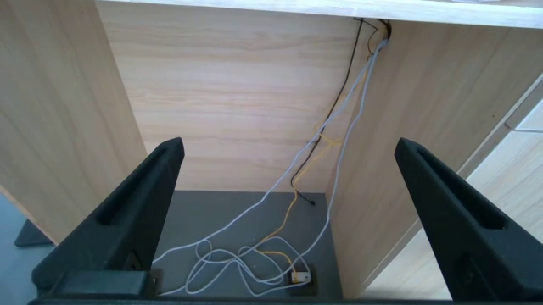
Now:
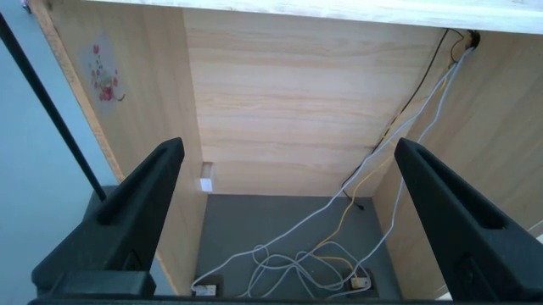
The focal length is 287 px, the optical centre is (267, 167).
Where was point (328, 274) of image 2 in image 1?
[269, 268]
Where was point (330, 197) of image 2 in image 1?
[282, 193]
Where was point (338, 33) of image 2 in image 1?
[255, 26]
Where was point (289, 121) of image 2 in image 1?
[225, 115]
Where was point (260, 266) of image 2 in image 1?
[201, 260]
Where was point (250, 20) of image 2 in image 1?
[164, 14]
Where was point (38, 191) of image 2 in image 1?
out of view
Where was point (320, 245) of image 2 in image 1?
[264, 240]
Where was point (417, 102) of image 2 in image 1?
[349, 95]
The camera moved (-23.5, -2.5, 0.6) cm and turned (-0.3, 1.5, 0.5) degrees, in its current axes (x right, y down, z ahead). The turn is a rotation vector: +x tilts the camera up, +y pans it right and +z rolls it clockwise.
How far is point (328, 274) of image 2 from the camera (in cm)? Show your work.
In image 1: (269, 268)
Lens distortion: small
Corrected for the turn = (269, 268) rotated by (0.3, -1.5, -0.5) degrees = (262, 266)
Shift in x = 262 - 328 = -66 px
Pixels from centre = 262 - 267 = -5 px
Depth = (focal length * move right - pixels from centre * move ahead) / shift = (287 * (-23.5) - (-5) * 0.6) / (-66) = (-6744.5 - (-3)) / (-66) = -6741.5 / (-66) = 102.1 cm
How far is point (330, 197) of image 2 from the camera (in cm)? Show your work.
In image 1: (282, 193)
Lens distortion: small
Corrected for the turn = (282, 193) rotated by (0.3, -1.5, -0.5) degrees = (275, 191)
Shift in x = 275 - 330 = -55 px
Pixels from centre = 275 - 267 = 8 px
Depth = (focal length * move right - pixels from centre * move ahead) / shift = (287 * (-23.5) - 8 * 0.6) / (-55) = (-6744.5 - 4.8) / (-55) = -6749.3 / (-55) = 122.7 cm
